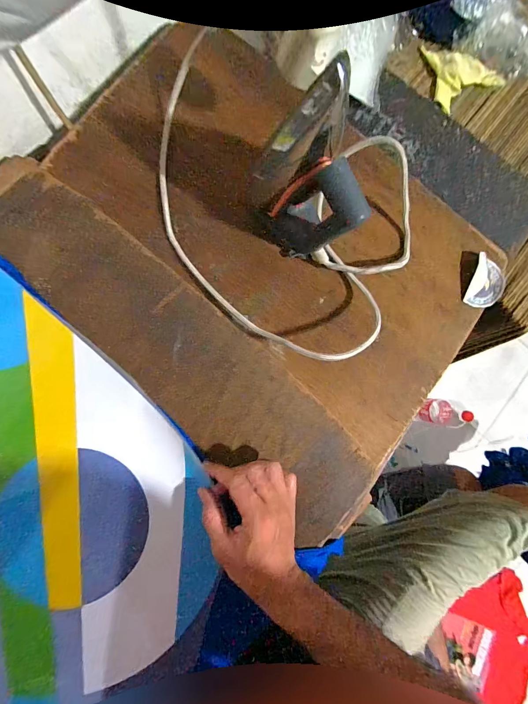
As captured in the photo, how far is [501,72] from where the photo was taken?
0.492 m

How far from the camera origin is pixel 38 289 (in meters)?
0.405

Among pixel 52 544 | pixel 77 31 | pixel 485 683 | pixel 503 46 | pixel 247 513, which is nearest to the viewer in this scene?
pixel 247 513

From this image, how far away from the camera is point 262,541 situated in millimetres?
325

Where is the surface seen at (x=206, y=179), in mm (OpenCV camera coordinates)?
(-75, -223, 443)

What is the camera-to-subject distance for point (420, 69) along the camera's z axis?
1.609 ft

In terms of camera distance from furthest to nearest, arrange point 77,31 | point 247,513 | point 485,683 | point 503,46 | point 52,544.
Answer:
point 485,683
point 503,46
point 77,31
point 52,544
point 247,513

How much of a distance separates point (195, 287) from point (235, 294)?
0.051 metres

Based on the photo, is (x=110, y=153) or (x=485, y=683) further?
(x=485, y=683)

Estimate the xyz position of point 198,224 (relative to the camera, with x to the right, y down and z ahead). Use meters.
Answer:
(-0.085, -0.164, 0.440)

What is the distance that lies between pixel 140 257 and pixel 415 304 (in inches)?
14.48

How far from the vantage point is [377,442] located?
442mm

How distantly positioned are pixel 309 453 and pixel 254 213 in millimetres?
318

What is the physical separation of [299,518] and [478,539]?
367 mm

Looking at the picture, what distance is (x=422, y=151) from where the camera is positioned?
0.470m

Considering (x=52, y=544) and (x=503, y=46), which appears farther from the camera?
(x=503, y=46)

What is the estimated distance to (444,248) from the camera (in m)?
0.471

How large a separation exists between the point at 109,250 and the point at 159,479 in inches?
11.27

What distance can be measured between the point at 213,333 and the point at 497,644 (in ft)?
5.290

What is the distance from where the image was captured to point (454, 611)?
1260 mm

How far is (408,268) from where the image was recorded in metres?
0.463

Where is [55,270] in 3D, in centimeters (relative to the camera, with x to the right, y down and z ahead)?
(-25.3, -9.9, 41.3)

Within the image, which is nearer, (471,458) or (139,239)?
(139,239)
